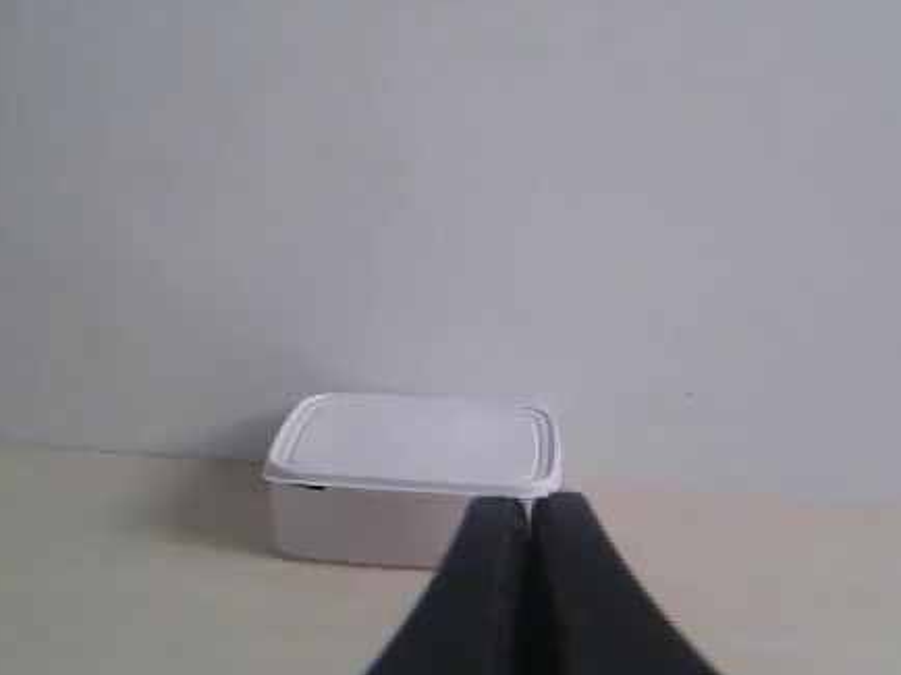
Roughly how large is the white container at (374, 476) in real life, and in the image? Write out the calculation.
Real size ≈ 17.7 cm
Opposite edges: (264, 472), (550, 490)
Apparent size = √((550 − 264)² + (490 − 472)²) = 287 px
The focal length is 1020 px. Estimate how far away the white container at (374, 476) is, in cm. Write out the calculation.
Distance from the camera = focal length × real size ÷ apparent size = 1020 × 17.7 ÷ 287 = 62.9 cm
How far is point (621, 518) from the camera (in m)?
0.733
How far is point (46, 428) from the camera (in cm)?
78.3
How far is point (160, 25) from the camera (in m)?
0.675
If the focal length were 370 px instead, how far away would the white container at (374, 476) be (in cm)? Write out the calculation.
Distance from the camera = focal length × real size ÷ apparent size = 370 × 17.7 ÷ 287 = 22.8 cm
